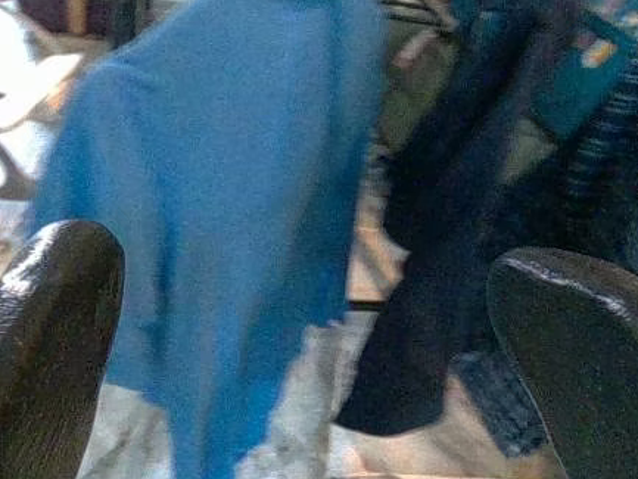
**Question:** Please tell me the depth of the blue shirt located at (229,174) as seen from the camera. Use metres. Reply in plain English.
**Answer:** The blue shirt located at (229,174) appears at a camera distance of 0.356 m.

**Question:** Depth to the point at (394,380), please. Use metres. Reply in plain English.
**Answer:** The depth of the point at (394,380) is 0.450 m.

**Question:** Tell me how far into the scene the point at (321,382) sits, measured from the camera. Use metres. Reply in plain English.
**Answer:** The depth of the point at (321,382) is 1.010 m.

